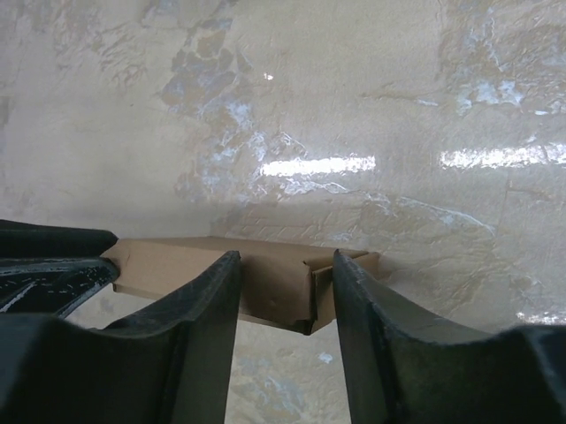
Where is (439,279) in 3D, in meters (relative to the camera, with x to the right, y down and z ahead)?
(0.081, 0.034, 0.188)

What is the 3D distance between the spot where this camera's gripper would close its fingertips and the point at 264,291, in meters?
0.017

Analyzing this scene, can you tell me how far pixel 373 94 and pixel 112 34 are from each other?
27.9 centimetres

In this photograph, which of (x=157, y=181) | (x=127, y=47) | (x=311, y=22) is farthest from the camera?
(x=127, y=47)

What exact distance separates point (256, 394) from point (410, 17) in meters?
0.265

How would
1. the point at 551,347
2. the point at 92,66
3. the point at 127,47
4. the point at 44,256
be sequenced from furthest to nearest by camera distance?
the point at 92,66
the point at 127,47
the point at 44,256
the point at 551,347

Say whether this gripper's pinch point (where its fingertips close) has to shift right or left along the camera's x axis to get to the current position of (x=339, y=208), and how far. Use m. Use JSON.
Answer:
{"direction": "right", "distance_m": 0.032}

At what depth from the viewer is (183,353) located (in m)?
0.069

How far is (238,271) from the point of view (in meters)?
0.136

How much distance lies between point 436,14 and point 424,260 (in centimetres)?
13.4

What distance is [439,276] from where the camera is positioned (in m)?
0.188

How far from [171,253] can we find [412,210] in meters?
0.132

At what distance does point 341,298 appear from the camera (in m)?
0.127

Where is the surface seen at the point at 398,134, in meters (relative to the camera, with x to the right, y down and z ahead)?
(0.062, -0.047, 0.198)

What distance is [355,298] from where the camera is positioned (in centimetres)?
10.1

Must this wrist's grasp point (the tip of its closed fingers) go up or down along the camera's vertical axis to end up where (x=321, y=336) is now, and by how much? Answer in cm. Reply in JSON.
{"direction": "down", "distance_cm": 5.9}

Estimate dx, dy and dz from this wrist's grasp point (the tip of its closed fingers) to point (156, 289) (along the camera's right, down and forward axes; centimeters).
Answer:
(-6.5, 1.8, 2.4)

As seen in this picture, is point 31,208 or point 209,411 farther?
point 31,208

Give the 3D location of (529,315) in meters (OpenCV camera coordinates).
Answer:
(0.116, 0.048, 0.167)

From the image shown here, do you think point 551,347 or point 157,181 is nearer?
point 551,347

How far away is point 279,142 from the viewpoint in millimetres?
239

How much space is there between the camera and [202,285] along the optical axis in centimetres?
10.2

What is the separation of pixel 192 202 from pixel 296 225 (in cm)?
9.9

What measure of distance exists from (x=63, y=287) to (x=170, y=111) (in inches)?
6.79

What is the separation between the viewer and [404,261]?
0.647ft

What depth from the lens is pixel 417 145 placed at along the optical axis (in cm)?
19.3

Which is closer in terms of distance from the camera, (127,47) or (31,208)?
(127,47)
